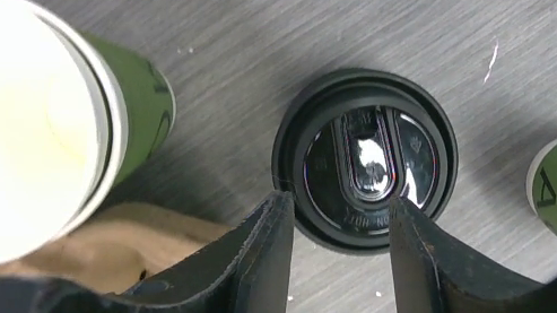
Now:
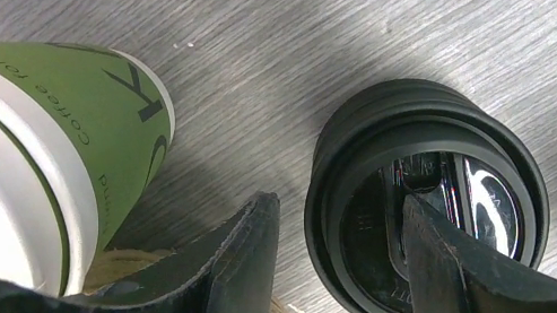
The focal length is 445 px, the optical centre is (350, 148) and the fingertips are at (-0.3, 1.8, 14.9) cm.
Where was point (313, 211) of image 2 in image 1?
[279, 160]
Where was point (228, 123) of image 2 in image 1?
[218, 112]
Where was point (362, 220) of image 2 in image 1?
[318, 162]
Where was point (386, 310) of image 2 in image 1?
[341, 231]
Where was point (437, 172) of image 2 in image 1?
[374, 121]
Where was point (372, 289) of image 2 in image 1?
[329, 215]
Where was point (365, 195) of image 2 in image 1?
[319, 142]
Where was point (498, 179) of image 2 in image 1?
[419, 125]
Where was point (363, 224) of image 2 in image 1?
[319, 165]
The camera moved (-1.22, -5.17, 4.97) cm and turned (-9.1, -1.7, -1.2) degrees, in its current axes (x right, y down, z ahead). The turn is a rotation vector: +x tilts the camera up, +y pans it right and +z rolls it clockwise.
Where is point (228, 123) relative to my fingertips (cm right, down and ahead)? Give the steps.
In image 1: (218, 112)
Lens distortion: small
Corrected for the turn = (218, 112) rotated by (9.1, 1.7, 1.2) degrees = (231, 37)
Shift in y = 37 − 123 = -86 px
Pixels from centre = 37 − 148 = -111 px
Depth = (focal length × move down − pixels from centre × move ahead) / shift = (445 × (-5.17) − (-111) × 4.97) / (-86) = (-2300.65 − (-551.67)) / (-86) = -1748.98 / (-86) = 20.3 cm
Right of the camera = (x − centre x) × depth / focal length = (228 − 350) × 20.3 / 445 = -5.6 cm
Down from the camera = (y − centre y) × depth / focal length = (123 − 148) × 20.3 / 445 = -1.1 cm
From the fingertips = (right, down, depth) − fingertips = (-5.6, -1.1, 20.3) − (-0.3, 1.8, 14.9) = (-5.3, -2.9, 5.4) cm
Would the fingertips close on that exact spot? no
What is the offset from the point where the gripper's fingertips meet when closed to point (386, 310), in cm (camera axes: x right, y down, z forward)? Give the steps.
In image 1: (341, 231)
Lens distortion: small
Corrected for the turn = (341, 231) rotated by (9.1, 1.7, 1.2) degrees = (353, 159)
Shift in y = 159 − 310 = -151 px
Pixels from centre = 159 − 148 = 11 px
Depth = (focal length × move down − pixels from centre × move ahead) / shift = (445 × (-5.17) − 11 × 4.97) / (-151) = (-2300.65 − 54.67) / (-151) = -2355.32 / (-151) = 15.6 cm
Right of the camera = (x − centre x) × depth / focal length = (386 − 350) × 15.6 / 445 = 1.3 cm
Down from the camera = (y − centre y) × depth / focal length = (310 − 148) × 15.6 / 445 = 5.7 cm
From the fingertips = (right, down, depth) − fingertips = (1.3, 5.7, 15.6) − (-0.3, 1.8, 14.9) = (1.6, 3.9, 0.7) cm
Would the fingertips close on that exact spot? no
